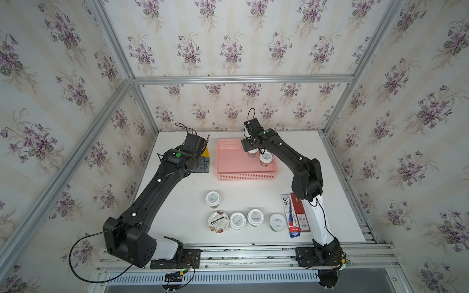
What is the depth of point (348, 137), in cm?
106.5
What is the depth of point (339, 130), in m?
1.140
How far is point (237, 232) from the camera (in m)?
0.812
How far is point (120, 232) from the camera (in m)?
0.421
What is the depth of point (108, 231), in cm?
39.5
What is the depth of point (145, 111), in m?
1.096
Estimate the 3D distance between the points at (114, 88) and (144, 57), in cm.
20.7
